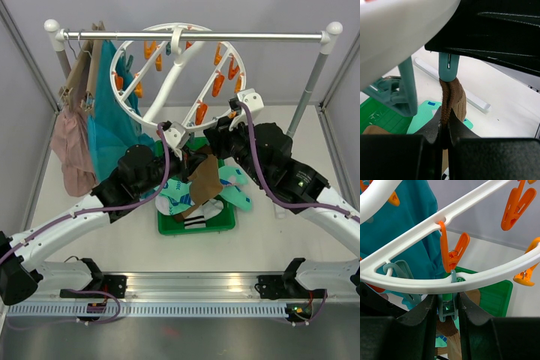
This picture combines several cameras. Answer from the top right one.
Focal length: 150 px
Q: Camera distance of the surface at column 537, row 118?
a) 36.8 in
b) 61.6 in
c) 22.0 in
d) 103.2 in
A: c
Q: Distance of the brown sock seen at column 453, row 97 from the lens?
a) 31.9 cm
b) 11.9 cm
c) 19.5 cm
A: b
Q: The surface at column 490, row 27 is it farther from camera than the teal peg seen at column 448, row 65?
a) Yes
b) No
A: b
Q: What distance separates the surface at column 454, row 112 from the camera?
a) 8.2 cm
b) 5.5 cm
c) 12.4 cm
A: c
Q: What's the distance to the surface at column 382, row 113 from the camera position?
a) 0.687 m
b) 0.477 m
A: b
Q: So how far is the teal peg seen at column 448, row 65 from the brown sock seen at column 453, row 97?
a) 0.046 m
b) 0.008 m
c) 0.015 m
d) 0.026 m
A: d
